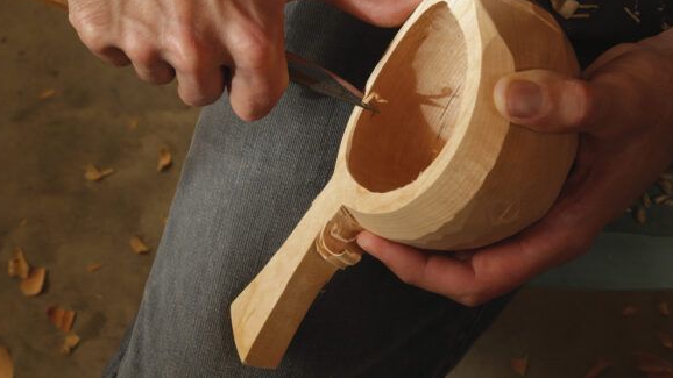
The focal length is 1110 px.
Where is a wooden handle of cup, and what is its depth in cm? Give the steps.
Pixel: (292, 282)
Endpoints: (241, 361), (341, 207)
Span in the image = sqrt((341 - 241)^2 + (361 - 207)^2) = 184 px
True span: about 8.5 cm
Distance from the camera = focal length * true span / span in the image = 1110 * 8.5 / 184 = 51.3 cm
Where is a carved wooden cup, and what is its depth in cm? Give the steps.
Pixel: (423, 156)
Endpoints: (245, 362), (545, 13)
Span in the image = sqrt((545 - 245)^2 + (362 - 13)^2) = 460 px
True span: about 19.7 cm
Distance from the camera = focal length * true span / span in the image = 1110 * 19.7 / 460 = 47.5 cm
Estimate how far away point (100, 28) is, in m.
0.49
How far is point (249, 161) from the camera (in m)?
0.55
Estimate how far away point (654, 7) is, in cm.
54.0
